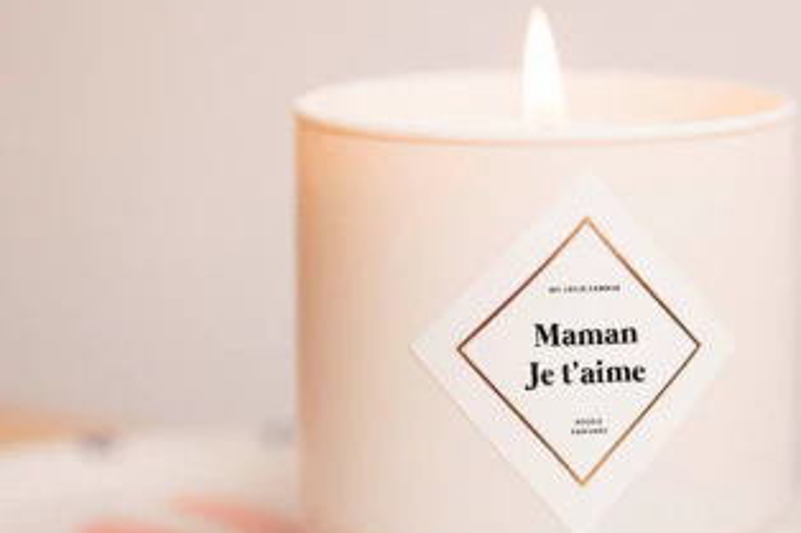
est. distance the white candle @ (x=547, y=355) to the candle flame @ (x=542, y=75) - 6 centimetres
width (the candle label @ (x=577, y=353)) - 5 centimetres
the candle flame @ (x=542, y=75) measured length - 2 centimetres
